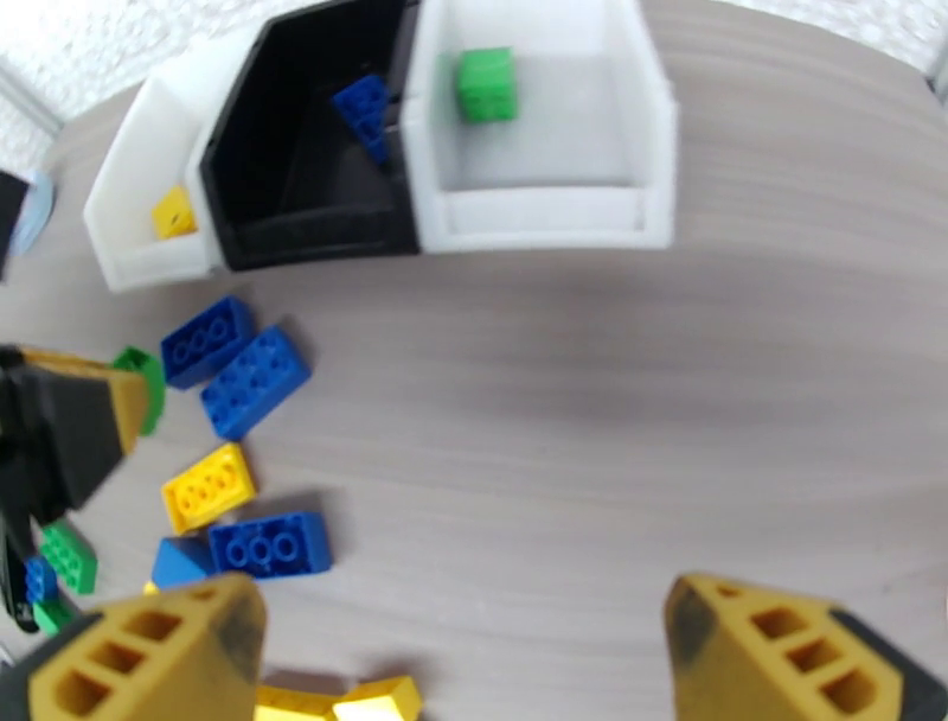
Q1. After rotating the picture a whole turn, is the yellow lego at pixel (x=215, y=484) on the right or left of the green brick at pixel (x=485, y=74)?
A1. left

Q2. If the camera image is displayed rotated a half-turn, which side, right or left, would the studded blue lego at pixel (x=205, y=344) be on relative to the green brick at pixel (x=485, y=74)?
A2. right

Q3. In a 180-degree rotated copy of this photo, is the gripper to the left of the yellow lego at pixel (x=215, y=484)?
A3. yes

Q4. If the camera were level and pointing due north, would the blue brick at pixel (x=288, y=544) be toward the west or east?
A4. west

Q5. Is the statement 'the blue brick at pixel (x=288, y=544) is to the left of the gripper, as the camera sees it' true or false?
A5. true

